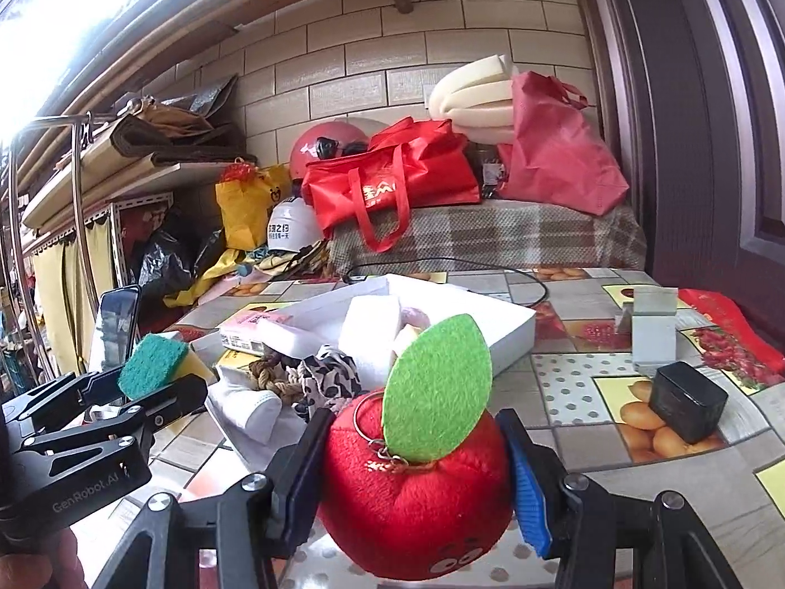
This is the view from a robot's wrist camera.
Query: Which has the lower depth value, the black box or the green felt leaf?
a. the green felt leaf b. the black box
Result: a
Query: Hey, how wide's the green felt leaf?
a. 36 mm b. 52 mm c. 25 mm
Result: c
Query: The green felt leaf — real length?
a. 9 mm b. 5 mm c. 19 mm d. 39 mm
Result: d
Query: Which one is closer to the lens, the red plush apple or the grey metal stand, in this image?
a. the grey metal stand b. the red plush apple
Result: b
